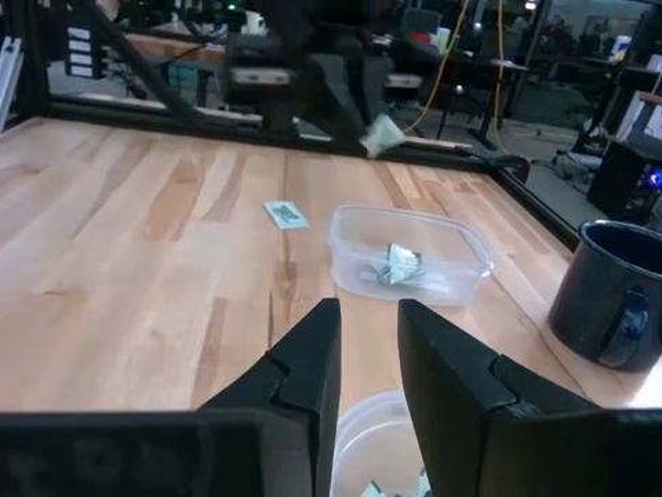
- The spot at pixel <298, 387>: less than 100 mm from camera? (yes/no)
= yes
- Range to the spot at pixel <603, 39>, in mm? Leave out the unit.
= 3859
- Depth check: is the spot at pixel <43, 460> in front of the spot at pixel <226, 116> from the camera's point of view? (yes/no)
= yes
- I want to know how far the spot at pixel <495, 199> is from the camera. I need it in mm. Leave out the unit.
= 668
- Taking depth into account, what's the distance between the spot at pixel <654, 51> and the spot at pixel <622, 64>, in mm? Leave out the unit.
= 300
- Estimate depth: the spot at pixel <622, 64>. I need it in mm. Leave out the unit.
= 3447
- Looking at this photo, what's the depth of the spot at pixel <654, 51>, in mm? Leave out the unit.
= 3481
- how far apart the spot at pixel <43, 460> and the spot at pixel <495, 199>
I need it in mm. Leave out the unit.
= 694
